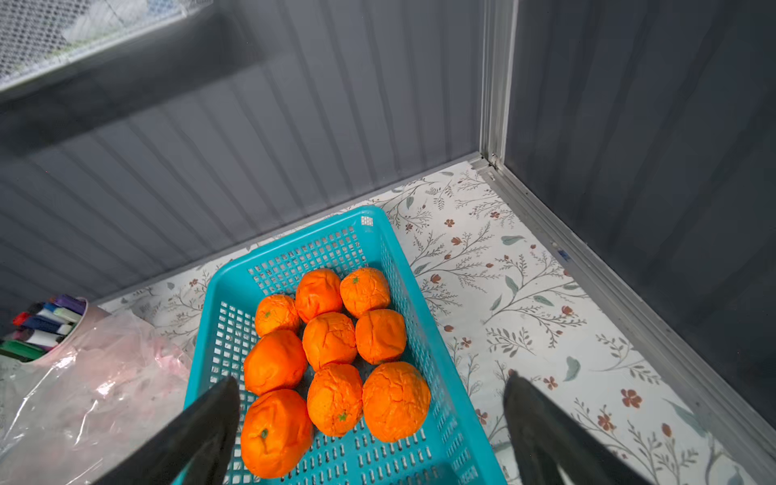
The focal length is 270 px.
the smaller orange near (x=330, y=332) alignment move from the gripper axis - 5.8 cm to the left; 15.4 cm down
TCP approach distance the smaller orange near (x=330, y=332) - 18.4 cm
